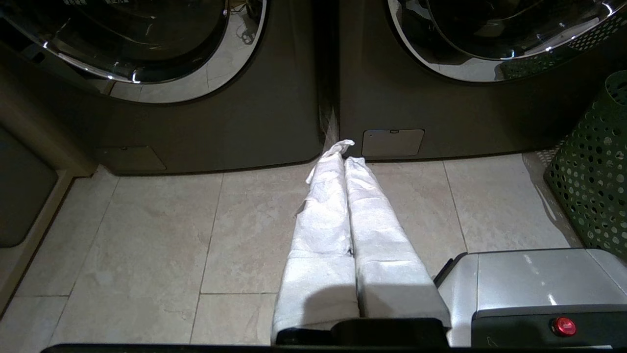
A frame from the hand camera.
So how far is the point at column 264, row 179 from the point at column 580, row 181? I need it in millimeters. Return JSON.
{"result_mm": 847}
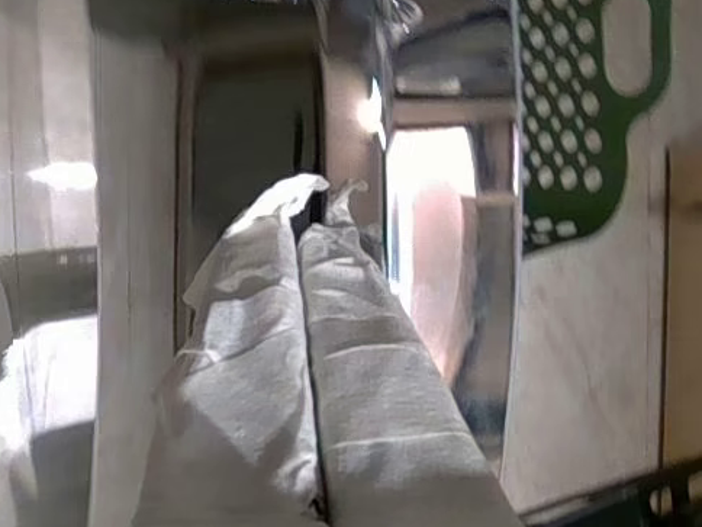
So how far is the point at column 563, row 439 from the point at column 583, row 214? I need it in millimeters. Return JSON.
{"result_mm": 622}
